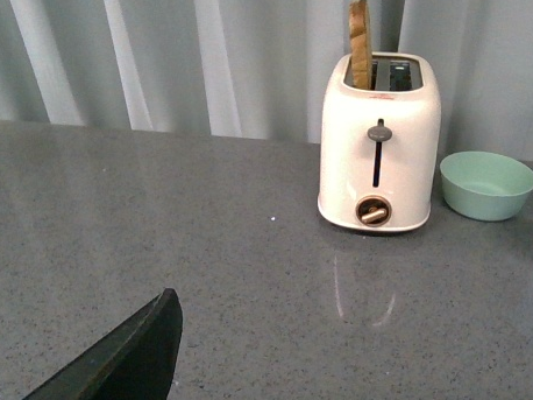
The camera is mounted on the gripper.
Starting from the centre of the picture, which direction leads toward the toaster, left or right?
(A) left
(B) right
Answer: B
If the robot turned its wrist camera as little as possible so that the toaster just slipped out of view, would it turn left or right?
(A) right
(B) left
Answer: B
